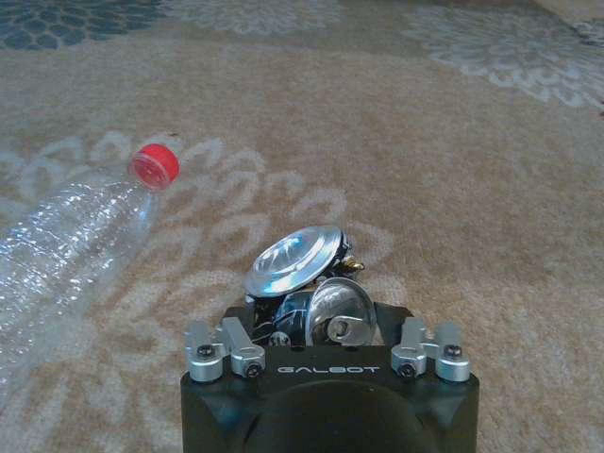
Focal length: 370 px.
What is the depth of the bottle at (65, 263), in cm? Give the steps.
Actual span ≈ 6.4 cm
Endpoints: (18, 222), (97, 291)
Span in pixels = √((97 - 18)² + (291 - 222)²) = 105 px
Depth = focal length × actual span / span in pixels = 370 × 6.4 / 105 = 22.6 cm
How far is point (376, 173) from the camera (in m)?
0.345
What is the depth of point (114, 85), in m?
0.423
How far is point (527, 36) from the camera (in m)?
0.655
